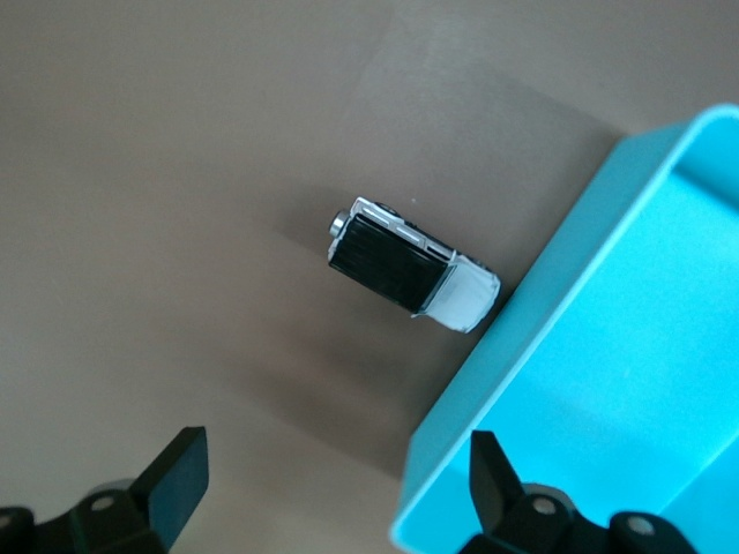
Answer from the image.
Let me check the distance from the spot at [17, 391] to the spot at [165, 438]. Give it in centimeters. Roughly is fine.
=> 15 cm
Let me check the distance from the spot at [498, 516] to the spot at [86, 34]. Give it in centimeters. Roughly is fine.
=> 40 cm
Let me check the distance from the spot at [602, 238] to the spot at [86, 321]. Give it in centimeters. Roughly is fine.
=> 41 cm
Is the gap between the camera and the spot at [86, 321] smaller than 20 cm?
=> No
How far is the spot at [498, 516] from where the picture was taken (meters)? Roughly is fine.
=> 0.11 m
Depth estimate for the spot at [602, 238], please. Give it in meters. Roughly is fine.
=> 0.22 m
